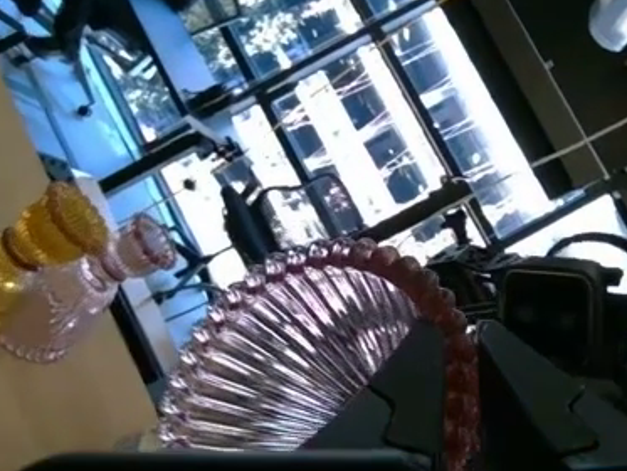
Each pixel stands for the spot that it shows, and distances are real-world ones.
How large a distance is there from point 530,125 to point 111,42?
2112 millimetres

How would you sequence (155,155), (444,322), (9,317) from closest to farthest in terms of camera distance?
1. (444,322)
2. (9,317)
3. (155,155)

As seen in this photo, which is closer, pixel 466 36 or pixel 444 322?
pixel 444 322

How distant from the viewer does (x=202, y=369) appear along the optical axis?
0.121 meters

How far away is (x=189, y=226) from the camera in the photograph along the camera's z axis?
3.352 meters

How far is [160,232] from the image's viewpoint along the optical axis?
13.94 inches

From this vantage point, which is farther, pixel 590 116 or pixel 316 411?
pixel 590 116

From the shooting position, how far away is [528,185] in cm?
310.6

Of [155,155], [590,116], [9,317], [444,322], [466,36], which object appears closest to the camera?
[444,322]

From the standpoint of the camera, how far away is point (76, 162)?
2.783 m

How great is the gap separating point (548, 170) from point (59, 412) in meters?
3.107

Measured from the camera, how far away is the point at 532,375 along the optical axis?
0.074 m

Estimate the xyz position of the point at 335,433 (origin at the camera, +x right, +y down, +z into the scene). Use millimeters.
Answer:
(3, 23, 62)

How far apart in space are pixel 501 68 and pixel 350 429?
327.8 cm

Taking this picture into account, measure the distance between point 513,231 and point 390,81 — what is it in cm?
116.7

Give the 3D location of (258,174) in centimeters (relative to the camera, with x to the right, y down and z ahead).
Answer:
(-32.3, -37.6, 346.5)

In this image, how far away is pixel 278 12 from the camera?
3447 millimetres

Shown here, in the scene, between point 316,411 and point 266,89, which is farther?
point 266,89

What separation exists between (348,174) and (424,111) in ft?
1.937

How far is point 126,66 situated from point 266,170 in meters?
0.930

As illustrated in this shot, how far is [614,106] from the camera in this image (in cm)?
279.1

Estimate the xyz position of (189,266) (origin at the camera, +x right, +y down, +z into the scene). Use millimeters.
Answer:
(-674, 176, 3184)

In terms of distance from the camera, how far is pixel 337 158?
3.366 metres
